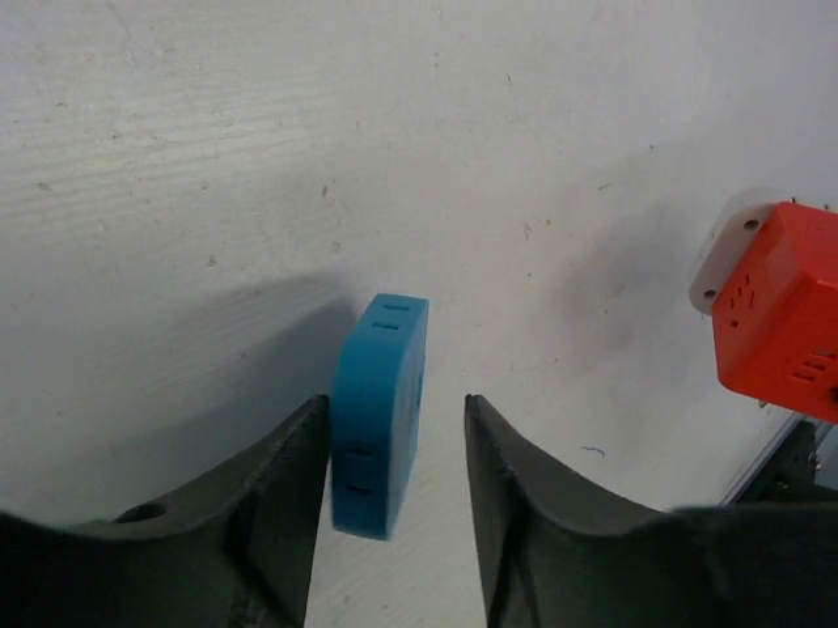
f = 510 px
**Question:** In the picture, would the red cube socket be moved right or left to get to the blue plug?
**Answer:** left

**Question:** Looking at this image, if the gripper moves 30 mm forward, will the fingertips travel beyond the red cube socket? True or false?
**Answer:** false

